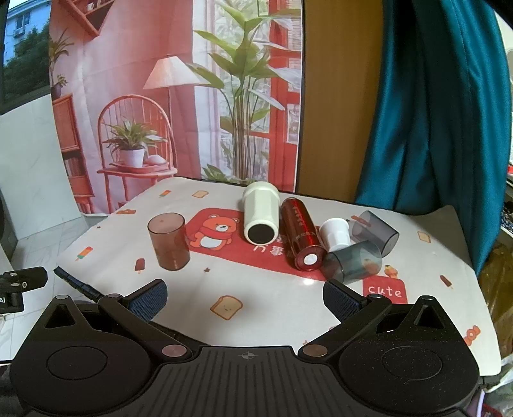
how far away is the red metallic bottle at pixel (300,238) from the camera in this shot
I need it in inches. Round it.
Around 16in.
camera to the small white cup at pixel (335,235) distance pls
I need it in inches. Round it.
The camera is 17in from the small white cup at pixel (335,235).
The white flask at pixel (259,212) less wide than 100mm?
Yes
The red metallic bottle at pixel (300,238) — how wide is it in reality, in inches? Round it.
Around 2in, I'd say.
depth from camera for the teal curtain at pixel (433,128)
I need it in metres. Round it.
I'd estimate 0.38m.
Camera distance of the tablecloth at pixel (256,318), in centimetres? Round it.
Maybe 34cm.
